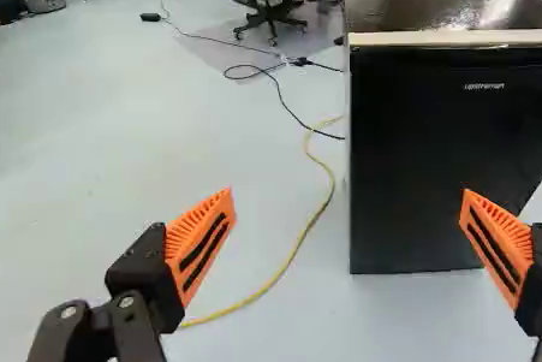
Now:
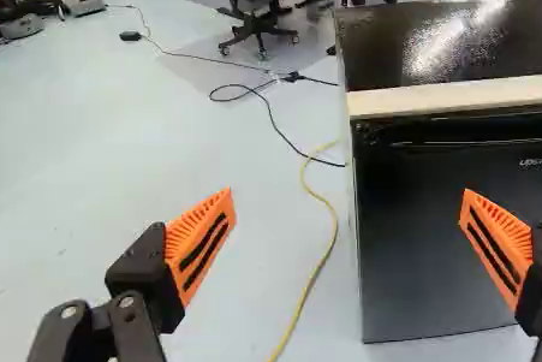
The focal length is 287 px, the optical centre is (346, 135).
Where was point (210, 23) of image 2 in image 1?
[226, 10]
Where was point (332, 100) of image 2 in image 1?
[336, 83]
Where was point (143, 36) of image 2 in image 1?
[162, 18]
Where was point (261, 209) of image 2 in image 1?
[267, 169]
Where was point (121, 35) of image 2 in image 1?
[142, 16]
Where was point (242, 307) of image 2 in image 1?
[248, 242]
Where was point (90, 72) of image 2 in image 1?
[112, 47]
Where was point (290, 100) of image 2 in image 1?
[298, 82]
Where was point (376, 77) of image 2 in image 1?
[370, 28]
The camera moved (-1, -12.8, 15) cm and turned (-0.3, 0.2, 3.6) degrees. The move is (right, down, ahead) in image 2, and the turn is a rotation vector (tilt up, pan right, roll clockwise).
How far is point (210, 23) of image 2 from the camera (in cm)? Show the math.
In image 1: (226, 10)
Lens distortion: small
Without the rotation = (226, 10) rotated by (0.3, -0.2, -3.6) degrees = (217, 16)
Disparity in x = 217 − 210 = 7 px, too small to triangulate
Estimated depth ≈ 284.7 cm
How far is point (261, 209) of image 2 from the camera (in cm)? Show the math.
In image 1: (267, 169)
Lens distortion: small
Without the rotation = (267, 169) rotated by (0.3, -0.2, -3.6) degrees = (268, 172)
Disparity in y = 172 − 209 = -37 px
Pixels from centre = 172 − 135 = 37 px
Depth = (focal length × move down − pixels from centre × move ahead) / disparity = (287 × (-12.8) − 37 × 15) / (-37) = (-3673.6 − 555) / (-37) = -4228.6 / (-37) = 114.3 cm
